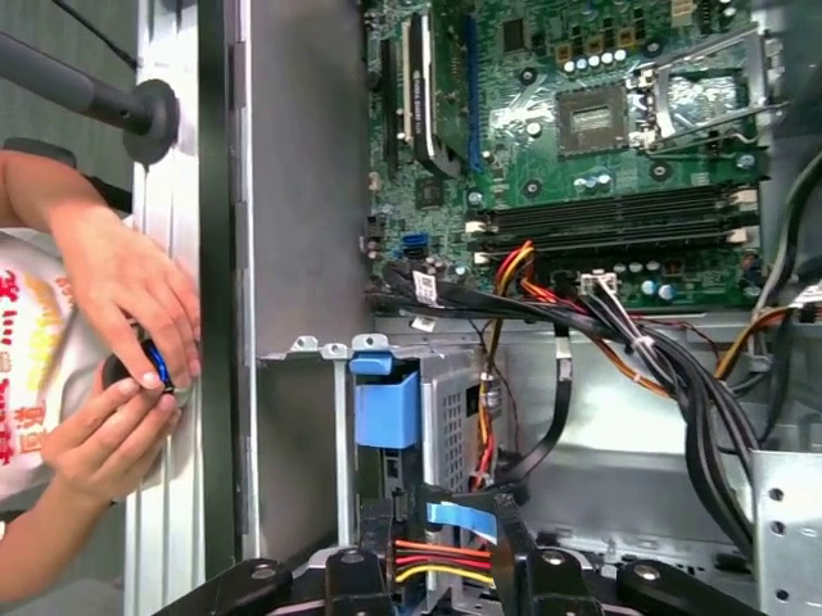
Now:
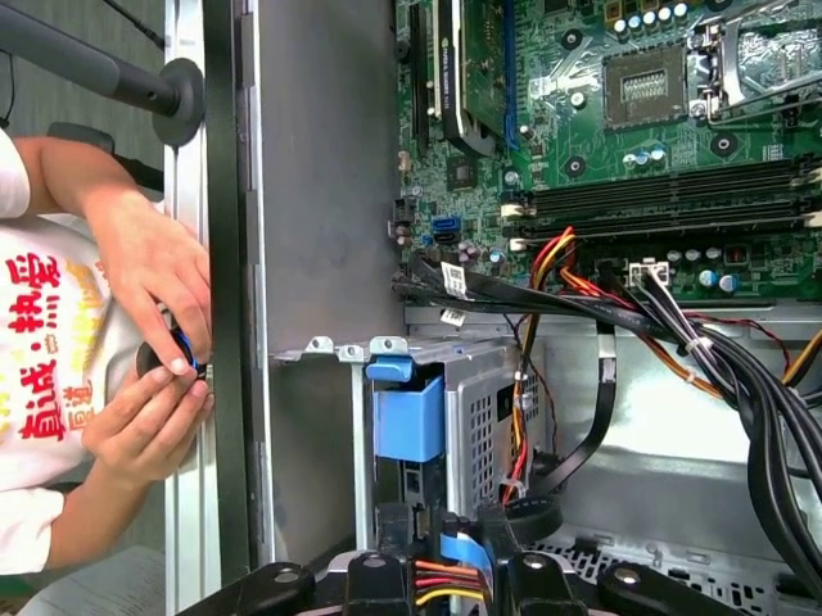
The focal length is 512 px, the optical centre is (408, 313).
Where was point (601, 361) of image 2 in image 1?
[559, 361]
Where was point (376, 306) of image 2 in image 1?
[348, 316]
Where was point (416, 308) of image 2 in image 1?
[386, 319]
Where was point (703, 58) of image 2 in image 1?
[640, 97]
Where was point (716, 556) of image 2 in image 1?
[662, 541]
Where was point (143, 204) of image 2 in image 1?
[112, 219]
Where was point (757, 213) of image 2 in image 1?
[689, 231]
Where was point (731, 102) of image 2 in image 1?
[664, 135]
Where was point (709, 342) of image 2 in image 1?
[651, 340]
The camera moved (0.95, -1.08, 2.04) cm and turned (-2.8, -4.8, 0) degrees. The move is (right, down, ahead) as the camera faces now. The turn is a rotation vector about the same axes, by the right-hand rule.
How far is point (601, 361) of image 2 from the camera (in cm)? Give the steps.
Match in image 1: (559, 361)
Lens distortion: small
With the camera's turn undone = (559, 361) rotated by (2.8, 4.8, 0) degrees = (606, 337)
Parallax in y = 337 − 361 = -24 px
Pixels from centre = 337 − 313 = 24 px
Depth = (focal length × move down − pixels from centre × move ahead) ÷ parallax = (512 × (-1.08) − 24 × 2.04) ÷ (-24) = (-552.96 − 48.96) ÷ (-24) = -601.92 ÷ (-24) = 25.1 cm
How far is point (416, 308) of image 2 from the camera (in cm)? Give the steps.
Match in image 1: (386, 319)
Lens distortion: small
With the camera's turn undone = (386, 319) rotated by (2.8, 4.8, 0) degrees = (429, 294)
Parallax in y = 294 − 308 = -14 px
Pixels from centre = 294 − 313 = -19 px
Depth = (focal length × move down − pixels from centre × move ahead) ÷ parallax = (512 × (-1.08) − (-19) × 2.04) ÷ (-14) = (-552.96 − (-38.76)) ÷ (-14) = -514.2 ÷ (-14) = 36.7 cm
